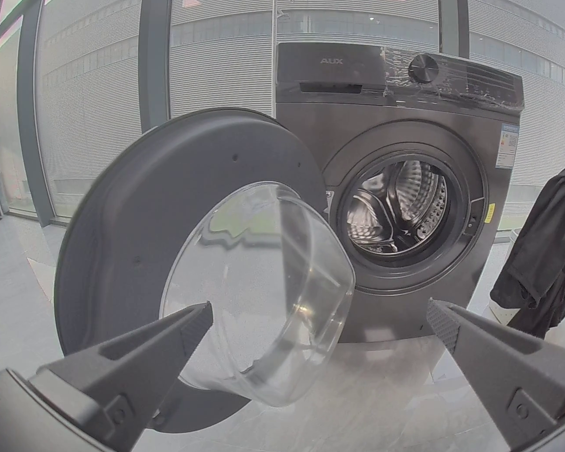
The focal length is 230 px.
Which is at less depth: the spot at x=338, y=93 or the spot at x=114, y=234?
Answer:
spot at x=114, y=234
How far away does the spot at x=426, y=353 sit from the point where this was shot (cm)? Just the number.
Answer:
61.2
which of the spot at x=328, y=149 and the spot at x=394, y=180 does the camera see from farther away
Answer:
spot at x=394, y=180
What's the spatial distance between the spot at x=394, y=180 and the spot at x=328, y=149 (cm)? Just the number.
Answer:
40.5
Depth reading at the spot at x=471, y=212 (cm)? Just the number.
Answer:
44.7
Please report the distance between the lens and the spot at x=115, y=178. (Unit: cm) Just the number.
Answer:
14.5
